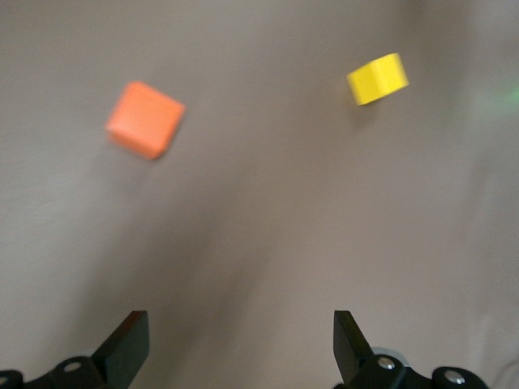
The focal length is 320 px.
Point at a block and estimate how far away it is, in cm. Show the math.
Position in the image: (143, 121)
Opposite edges: (129, 149), (158, 91)
Size in pixels = sqrt((158 - 129)^2 + (149 - 91)^2) = 65 px
Real size: about 6.1 cm
Distance from the camera = focal length * real size / size in pixels = 320 * 6.1 / 65 = 30.0 cm
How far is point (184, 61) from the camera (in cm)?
35.0
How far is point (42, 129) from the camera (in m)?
0.28
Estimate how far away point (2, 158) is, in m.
0.27
